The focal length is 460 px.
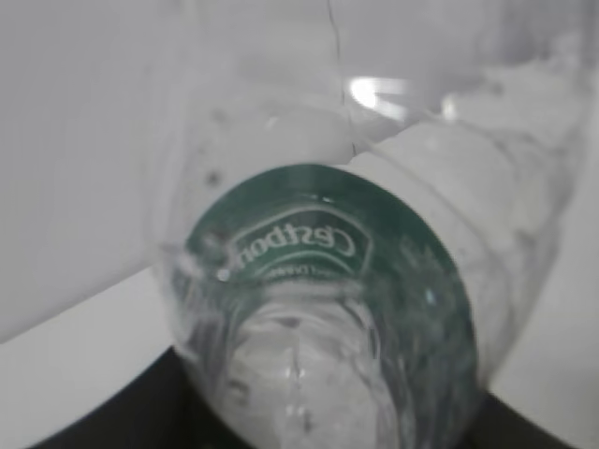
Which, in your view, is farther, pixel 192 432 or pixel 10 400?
pixel 10 400

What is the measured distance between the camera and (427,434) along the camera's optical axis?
0.234ft

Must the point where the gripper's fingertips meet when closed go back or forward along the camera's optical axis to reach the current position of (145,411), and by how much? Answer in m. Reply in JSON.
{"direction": "back", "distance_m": 0.047}

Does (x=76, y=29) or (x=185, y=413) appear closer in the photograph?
(x=185, y=413)

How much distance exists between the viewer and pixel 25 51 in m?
0.316

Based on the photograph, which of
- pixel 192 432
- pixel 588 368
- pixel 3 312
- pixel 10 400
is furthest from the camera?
pixel 3 312

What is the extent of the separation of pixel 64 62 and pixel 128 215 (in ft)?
0.436

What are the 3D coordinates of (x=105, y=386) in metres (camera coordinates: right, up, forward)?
(-0.121, -0.111, 0.289)

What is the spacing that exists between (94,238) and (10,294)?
74 mm

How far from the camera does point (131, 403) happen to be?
7.6 cm

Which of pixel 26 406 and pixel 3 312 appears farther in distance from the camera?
pixel 3 312

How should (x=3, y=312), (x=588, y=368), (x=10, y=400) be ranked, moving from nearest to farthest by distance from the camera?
(x=588, y=368)
(x=10, y=400)
(x=3, y=312)

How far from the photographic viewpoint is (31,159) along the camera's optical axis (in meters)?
0.347

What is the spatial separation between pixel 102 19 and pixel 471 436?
14.10 inches

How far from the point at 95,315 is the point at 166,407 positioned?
320 millimetres

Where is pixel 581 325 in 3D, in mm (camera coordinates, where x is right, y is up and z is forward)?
(157, -65, 259)

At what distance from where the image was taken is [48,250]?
0.373m

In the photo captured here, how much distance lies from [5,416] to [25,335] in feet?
0.274

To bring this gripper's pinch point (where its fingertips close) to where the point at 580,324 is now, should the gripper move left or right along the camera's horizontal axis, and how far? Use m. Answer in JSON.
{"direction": "right", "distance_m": 0.155}

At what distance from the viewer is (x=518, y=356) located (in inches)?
9.93

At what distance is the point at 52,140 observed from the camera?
351 mm

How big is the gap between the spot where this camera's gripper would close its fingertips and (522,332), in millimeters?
196

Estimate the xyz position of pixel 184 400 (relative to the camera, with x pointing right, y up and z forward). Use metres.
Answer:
(-0.019, -0.032, 0.077)

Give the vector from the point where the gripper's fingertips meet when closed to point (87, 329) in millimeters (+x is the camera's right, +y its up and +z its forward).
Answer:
(-160, -58, 225)

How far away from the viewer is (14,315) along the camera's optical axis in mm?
372

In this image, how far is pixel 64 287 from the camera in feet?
1.276

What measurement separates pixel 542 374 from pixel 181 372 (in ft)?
0.716
